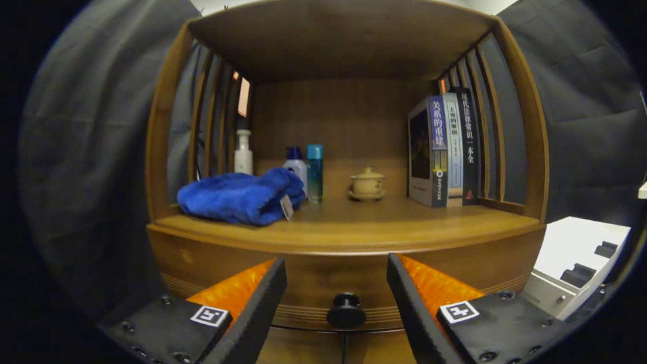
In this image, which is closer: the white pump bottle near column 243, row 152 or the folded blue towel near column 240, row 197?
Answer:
The folded blue towel
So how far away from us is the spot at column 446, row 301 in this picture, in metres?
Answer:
About 0.078 m
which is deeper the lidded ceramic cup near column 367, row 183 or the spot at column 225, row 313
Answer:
The lidded ceramic cup near column 367, row 183
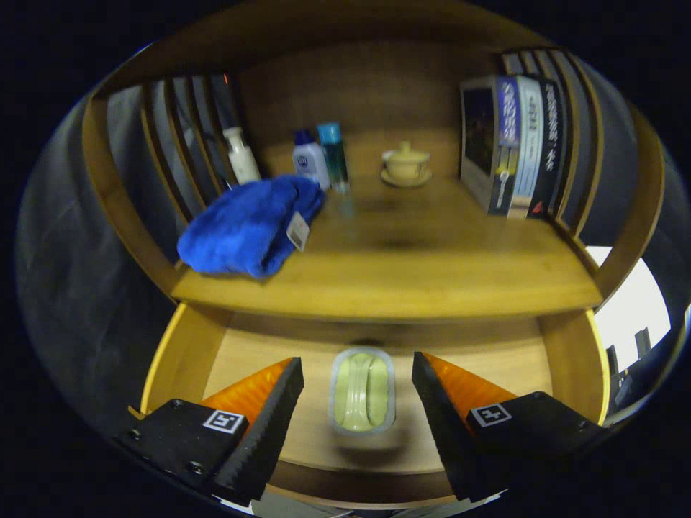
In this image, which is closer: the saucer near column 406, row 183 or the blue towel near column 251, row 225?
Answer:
The blue towel
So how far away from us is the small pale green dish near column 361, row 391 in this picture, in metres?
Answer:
About 0.237 m
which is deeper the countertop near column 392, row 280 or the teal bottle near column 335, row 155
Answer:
The teal bottle
